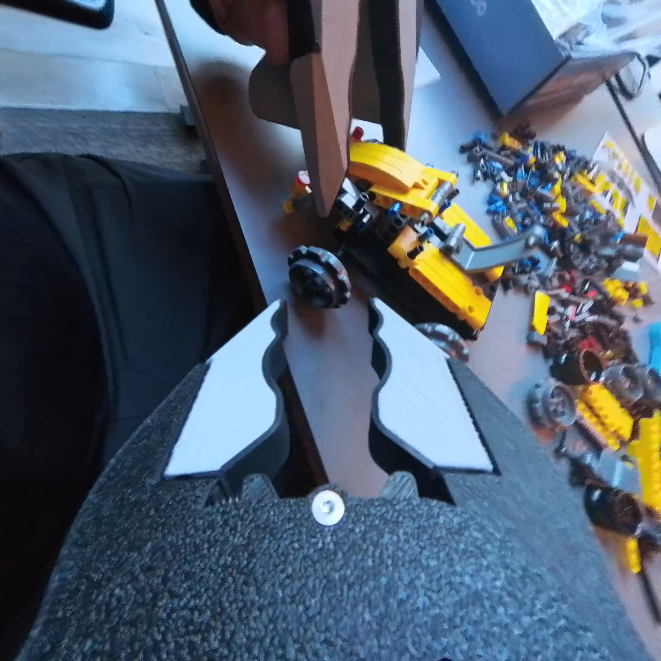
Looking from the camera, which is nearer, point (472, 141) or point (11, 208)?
point (11, 208)

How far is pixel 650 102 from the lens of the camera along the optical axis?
458 millimetres

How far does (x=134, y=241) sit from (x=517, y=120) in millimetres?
397

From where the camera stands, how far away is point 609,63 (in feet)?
0.97

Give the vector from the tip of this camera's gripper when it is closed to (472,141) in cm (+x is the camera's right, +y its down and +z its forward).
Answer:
(13.1, -16.0, 10.2)

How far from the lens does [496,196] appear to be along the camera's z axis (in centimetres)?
25.0

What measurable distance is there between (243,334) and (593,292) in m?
0.34

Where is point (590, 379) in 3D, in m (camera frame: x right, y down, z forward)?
(0.210, 0.040, 0.224)

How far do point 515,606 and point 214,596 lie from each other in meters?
0.04

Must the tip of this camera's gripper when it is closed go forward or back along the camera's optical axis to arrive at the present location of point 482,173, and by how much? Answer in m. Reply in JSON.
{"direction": "forward", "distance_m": 0.102}

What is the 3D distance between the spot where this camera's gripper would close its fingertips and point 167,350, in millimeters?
150

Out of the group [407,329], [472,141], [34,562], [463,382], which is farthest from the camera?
[472,141]

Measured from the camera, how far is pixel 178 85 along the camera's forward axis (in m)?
0.90

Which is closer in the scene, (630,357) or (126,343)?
(126,343)

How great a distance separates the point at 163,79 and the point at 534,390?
1.29 metres

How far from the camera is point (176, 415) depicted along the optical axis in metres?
0.07

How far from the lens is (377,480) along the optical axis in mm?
159

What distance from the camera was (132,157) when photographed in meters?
0.80

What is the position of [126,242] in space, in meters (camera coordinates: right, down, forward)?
(-0.163, -0.070, 0.221)

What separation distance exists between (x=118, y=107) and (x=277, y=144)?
101.6 centimetres

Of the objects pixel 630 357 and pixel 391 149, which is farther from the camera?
pixel 630 357

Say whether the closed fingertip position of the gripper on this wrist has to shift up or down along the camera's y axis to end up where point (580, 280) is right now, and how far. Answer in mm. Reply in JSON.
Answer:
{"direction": "up", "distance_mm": 35}

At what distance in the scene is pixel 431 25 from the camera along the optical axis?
0.28 meters

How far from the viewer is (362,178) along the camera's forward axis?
159 millimetres

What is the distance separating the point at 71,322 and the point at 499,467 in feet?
0.79

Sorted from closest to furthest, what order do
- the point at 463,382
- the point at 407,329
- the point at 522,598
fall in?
the point at 522,598
the point at 463,382
the point at 407,329

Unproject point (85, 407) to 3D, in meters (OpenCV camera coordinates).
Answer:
(-0.159, 0.050, 0.180)
